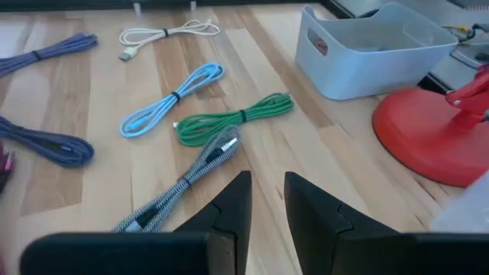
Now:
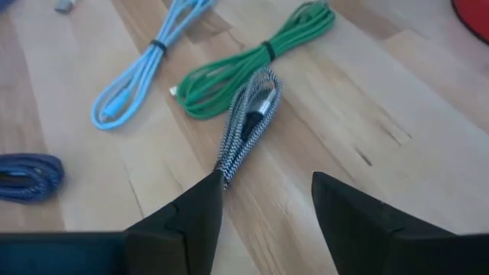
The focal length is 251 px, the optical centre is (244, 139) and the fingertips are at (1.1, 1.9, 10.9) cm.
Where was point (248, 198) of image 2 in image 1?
[199, 198]
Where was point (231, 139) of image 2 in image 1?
[200, 160]
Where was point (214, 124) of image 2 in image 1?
[193, 151]
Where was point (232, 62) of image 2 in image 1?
[218, 117]
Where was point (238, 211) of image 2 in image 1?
[190, 204]
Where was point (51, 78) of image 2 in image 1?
[102, 98]
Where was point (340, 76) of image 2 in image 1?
[284, 143]
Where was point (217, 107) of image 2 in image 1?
[199, 141]
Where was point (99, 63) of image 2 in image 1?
[135, 96]
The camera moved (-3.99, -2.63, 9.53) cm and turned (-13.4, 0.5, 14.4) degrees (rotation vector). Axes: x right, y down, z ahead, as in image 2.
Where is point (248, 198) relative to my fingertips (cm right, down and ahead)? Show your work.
Same point in image 1: (199, 198)
Lens distortion: small
Without the rotation = (199, 198) rotated by (13.4, -0.5, -14.4) degrees = (207, 148)
Shift in y = 148 - 198 = -50 px
Pixels from centre = 148 - 139 = 9 px
Depth = (focal length · move down - pixels from centre · move ahead) / shift = (251 · (-2.63) - 9 · 9.53) / (-50) = (-660.13 - 85.77) / (-50) = -745.9 / (-50) = 14.9 cm
Right of the camera = (x - centre x) · depth / focal length = (248 - 244) · 14.9 / 251 = 0.2 cm
Down from the camera = (y - centre y) · depth / focal length = (198 - 139) · 14.9 / 251 = 3.5 cm
Offset = (right, down, depth) - fingertips = (0.2, 3.5, 14.9) - (1.1, 1.9, 10.9) = (-0.9, 1.6, 4.0) cm
Between the fingers? no
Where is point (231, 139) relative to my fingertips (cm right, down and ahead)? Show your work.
Same point in image 1: (200, 160)
Lens distortion: small
Without the rotation = (200, 160) rotated by (13.4, -0.5, -14.4) degrees = (197, 112)
Shift in x = 197 - 231 = -34 px
Pixels from centre = 197 - 244 = -47 px
Depth = (focal length · move right - pixels from centre · move ahead) / shift = (251 · (-3.99) - (-47) · 9.53) / (-34) = (-1001.49 - (-447.91)) / (-34) = -553.58 / (-34) = 16.3 cm
Right of the camera = (x - centre x) · depth / focal length = (231 - 244) · 16.3 / 251 = -0.8 cm
Down from the camera = (y - centre y) · depth / focal length = (139 - 139) · 16.3 / 251 = 0.0 cm
Offset = (right, down, depth) - fingertips = (-0.8, 0.0, 16.3) - (1.1, 1.9, 10.9) = (-1.9, -1.9, 5.4) cm
Between the fingers? no
